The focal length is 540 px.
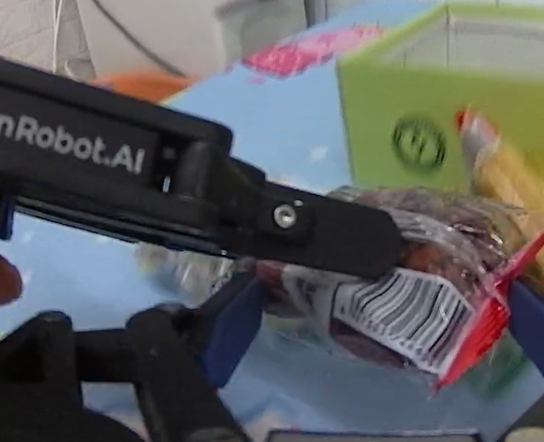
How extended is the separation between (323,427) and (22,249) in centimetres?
27.2

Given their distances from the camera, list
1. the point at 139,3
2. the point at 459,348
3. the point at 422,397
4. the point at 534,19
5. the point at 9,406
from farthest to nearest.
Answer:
the point at 139,3
the point at 534,19
the point at 422,397
the point at 459,348
the point at 9,406

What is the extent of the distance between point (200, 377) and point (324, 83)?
0.502 metres

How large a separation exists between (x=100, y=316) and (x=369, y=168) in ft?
0.628

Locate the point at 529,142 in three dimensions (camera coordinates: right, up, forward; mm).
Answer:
(135, 40, 262)

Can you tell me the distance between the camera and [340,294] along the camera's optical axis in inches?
5.32

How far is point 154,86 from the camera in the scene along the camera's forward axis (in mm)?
861

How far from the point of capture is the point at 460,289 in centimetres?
12.2

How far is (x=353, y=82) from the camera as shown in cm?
31.9

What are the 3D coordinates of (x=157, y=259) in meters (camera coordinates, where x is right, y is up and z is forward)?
(-0.061, -0.021, 0.287)

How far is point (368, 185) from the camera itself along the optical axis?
35.5 cm

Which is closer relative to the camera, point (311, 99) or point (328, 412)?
point (328, 412)

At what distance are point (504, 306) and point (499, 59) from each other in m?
0.341

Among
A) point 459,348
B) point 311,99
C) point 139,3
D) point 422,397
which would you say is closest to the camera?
point 459,348

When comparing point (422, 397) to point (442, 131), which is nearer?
point (422, 397)

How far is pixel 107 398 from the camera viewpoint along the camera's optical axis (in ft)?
0.821

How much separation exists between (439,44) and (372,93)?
138 mm

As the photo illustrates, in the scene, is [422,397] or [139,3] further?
[139,3]

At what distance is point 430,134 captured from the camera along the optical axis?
30.2 centimetres

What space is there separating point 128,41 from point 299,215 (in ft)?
3.014

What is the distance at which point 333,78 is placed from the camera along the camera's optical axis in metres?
0.555

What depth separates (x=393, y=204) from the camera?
0.465 feet

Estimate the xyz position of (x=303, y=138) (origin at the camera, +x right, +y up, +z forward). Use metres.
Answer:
(0.025, 0.067, 0.446)
